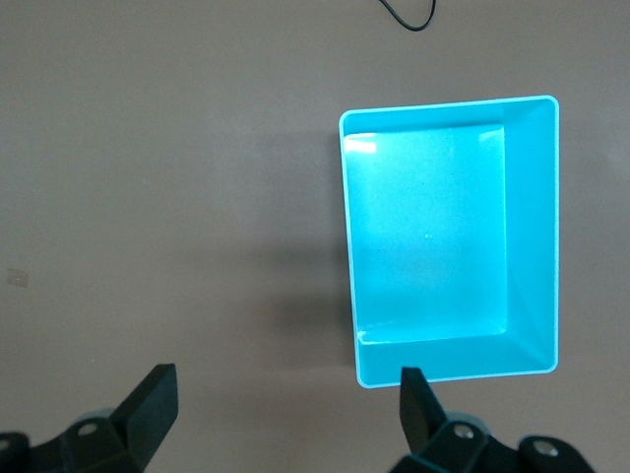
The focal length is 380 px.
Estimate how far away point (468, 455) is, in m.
0.095
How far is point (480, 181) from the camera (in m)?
0.522
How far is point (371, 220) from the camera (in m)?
0.527
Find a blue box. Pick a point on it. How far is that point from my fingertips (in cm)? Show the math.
Where the fingertips would meet: at (292, 376), depth: about 16.4 cm
Blue box: at (451, 182), depth: about 52.2 cm
Ahead = object depth - fingertip depth = 52.2 - 16.4 = 35.8 cm
Right of the fingertips: about 19.4 cm
Down from the fingertips: about -13.6 cm
Distance = sqrt(ahead^2 + right^2 + down^2) = sqrt(35.8^2 + 19.4^2 + (-13.6)^2) = 42.9 cm
